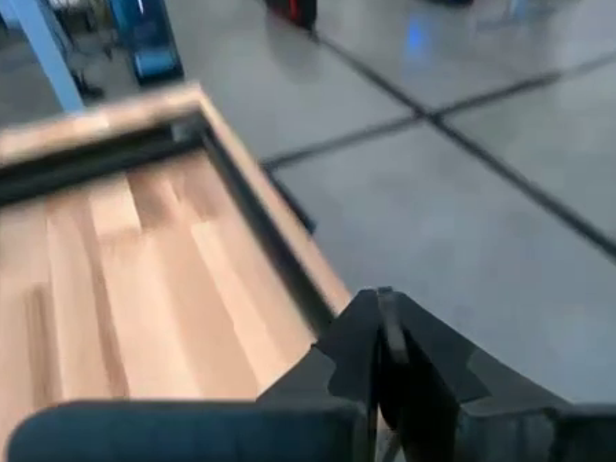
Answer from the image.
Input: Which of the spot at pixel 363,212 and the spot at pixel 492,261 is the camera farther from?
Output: the spot at pixel 363,212
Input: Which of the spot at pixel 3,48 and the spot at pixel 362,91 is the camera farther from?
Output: the spot at pixel 3,48
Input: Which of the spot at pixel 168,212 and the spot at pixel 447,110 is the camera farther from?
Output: the spot at pixel 447,110
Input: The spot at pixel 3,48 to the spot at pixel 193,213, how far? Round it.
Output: 10 ft
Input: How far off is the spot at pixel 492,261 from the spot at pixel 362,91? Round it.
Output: 4 ft
